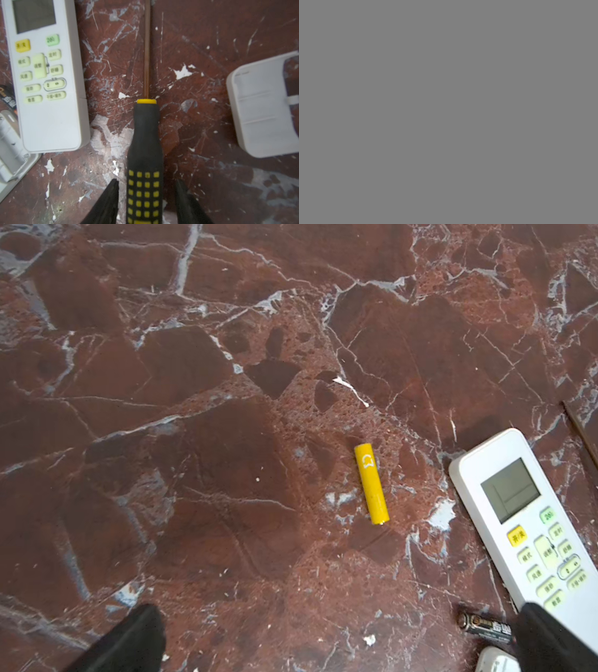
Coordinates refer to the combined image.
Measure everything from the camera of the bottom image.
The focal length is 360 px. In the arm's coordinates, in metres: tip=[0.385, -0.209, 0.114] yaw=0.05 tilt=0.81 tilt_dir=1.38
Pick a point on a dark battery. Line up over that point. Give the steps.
Dark battery: pixel (485, 625)
Going straight down, the gripper lands at: (286, 587)
Error right in the picture ≈ 0.111 m
Error up in the picture ≈ -0.021 m
Picture right, in the arm's axes = (cos(yaw), sin(yaw)) = (cos(0.05), sin(0.05)) = (0.999, 0.050)
Picture up, in the arm's axes = (-sin(yaw), cos(yaw)) = (-0.050, 0.999)
Move = error right × picture right + error up × picture up = 0.111 × (0.999, 0.050) + (-0.021) × (-0.050, 0.999) = (0.112, -0.015) m
New position = tip + move = (0.385, -0.209) + (0.112, -0.015) = (0.497, -0.224) m
Length of the move = √(0.112² + (-0.015)²) = 0.113 m
Already lined up (within 0.02 m)? 0.113 ≥ 0.02, so no
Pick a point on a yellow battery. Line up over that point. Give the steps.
Yellow battery: pixel (371, 484)
Going straight down, the gripper lands at: (286, 587)
Error right in the picture ≈ 0.046 m
Error up in the picture ≈ 0.051 m
Picture right, in the arm's axes = (cos(yaw), sin(yaw)) = (cos(0.05), sin(0.05)) = (0.999, 0.050)
Picture up, in the arm's axes = (-sin(yaw), cos(yaw)) = (-0.050, 0.999)
Move = error right × picture right + error up × picture up = 0.046 × (0.999, 0.050) + 0.051 × (-0.050, 0.999) = (0.043, 0.053) m
New position = tip + move = (0.385, -0.209) + (0.043, 0.053) = (0.428, -0.156) m
Length of the move = √(0.043² + 0.053²) = 0.068 m
Already lined up (within 0.02 m)? 0.068 ≥ 0.02, so no
